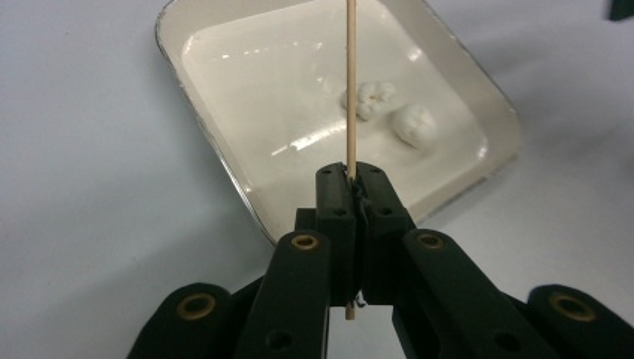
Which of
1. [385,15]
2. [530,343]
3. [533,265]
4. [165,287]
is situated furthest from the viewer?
[385,15]

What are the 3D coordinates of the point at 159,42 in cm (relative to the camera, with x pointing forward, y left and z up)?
(14.2, 6.9, 6.0)

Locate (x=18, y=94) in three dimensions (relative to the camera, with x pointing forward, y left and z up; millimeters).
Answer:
(139, 128, 36)

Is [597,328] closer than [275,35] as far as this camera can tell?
Yes

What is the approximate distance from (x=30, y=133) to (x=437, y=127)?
0.19 m

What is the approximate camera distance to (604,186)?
193mm

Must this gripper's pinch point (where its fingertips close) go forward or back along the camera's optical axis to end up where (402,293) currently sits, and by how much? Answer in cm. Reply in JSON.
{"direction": "back", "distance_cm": 4.1}

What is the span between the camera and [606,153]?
204 mm

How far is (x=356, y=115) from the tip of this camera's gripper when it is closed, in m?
0.07

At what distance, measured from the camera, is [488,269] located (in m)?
0.15

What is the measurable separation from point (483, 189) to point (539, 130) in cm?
6.5

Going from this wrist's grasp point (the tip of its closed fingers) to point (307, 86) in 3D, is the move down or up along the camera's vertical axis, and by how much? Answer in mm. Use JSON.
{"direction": "up", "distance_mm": 56}

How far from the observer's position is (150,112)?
0.487 feet

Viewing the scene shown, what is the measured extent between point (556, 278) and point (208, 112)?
19.0cm

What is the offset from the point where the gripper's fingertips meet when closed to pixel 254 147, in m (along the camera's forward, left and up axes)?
(0.039, 0.039, 0.021)

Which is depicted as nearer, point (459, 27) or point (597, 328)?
point (597, 328)

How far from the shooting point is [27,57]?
0.479 feet

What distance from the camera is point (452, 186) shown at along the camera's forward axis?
165 mm

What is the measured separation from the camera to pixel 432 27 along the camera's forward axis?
0.621 feet

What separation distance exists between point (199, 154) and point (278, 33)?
0.08 metres

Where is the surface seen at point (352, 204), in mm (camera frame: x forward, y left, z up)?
(86, -10, -7)

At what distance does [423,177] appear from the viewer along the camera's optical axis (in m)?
0.17

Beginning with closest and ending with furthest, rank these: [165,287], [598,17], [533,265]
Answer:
[165,287] < [533,265] < [598,17]

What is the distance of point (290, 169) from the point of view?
0.494ft

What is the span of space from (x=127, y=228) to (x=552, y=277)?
0.20 metres

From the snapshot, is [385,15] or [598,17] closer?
[385,15]
